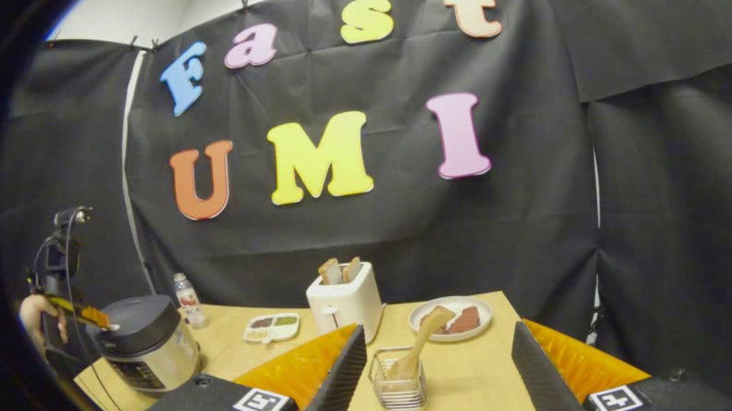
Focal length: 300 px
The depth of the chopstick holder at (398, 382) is 35.8 cm.
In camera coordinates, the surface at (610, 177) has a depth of 69.5 cm.
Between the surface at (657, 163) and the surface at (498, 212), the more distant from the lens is the surface at (498, 212).
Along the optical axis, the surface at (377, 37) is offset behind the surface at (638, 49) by 49.5 cm.
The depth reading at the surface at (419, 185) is 90.6 cm.
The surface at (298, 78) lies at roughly 99.0 cm from the camera.
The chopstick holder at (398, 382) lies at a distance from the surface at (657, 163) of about 85.5 cm.
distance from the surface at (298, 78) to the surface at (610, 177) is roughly 114.7 cm
